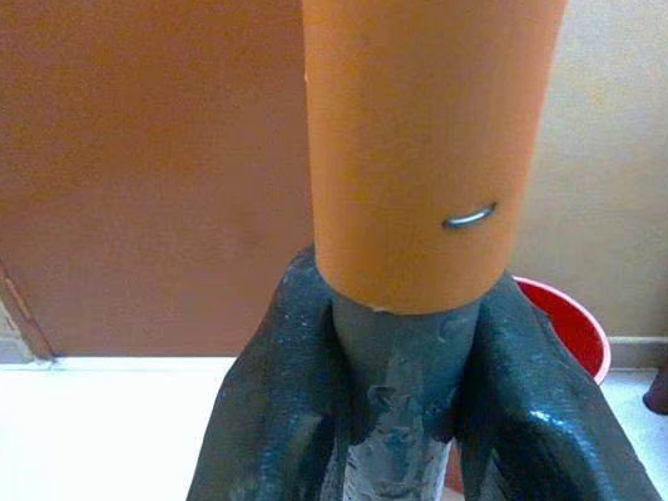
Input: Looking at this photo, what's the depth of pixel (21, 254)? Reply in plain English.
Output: 1007 mm, roughly.
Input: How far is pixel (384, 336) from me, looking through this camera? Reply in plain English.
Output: Roughly 62 mm.
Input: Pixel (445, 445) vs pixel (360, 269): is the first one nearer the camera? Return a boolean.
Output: False
